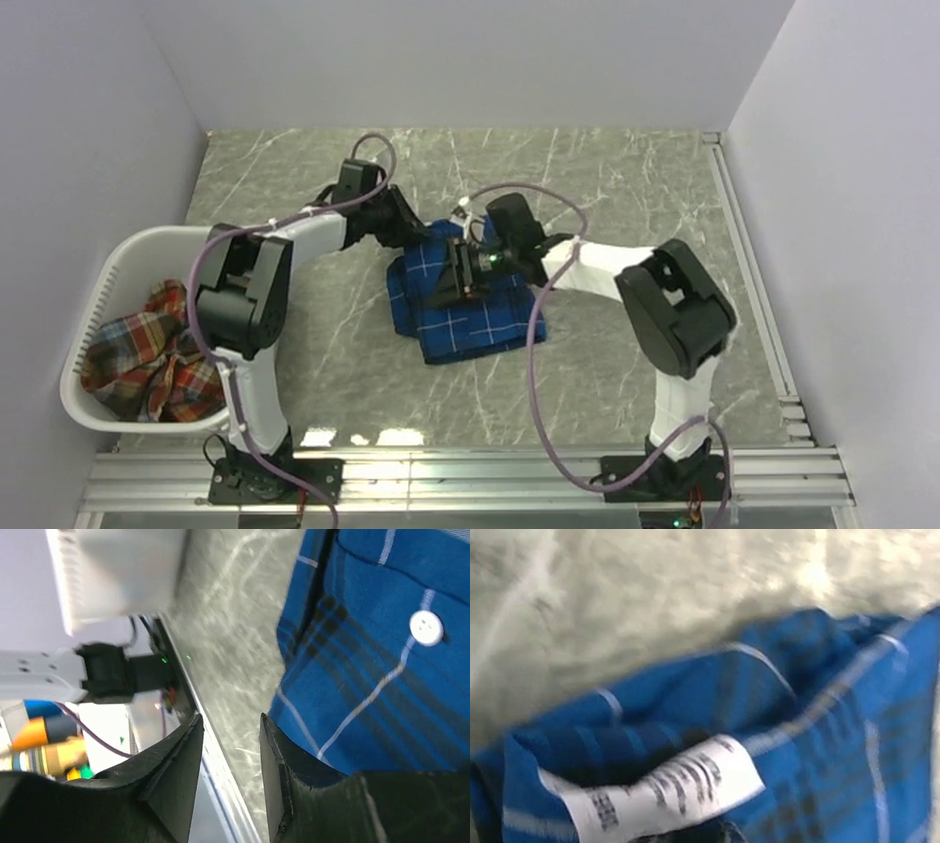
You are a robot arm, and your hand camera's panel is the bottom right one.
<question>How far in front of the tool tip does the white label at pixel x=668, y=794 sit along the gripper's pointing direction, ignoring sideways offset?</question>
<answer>0.2 in.</answer>
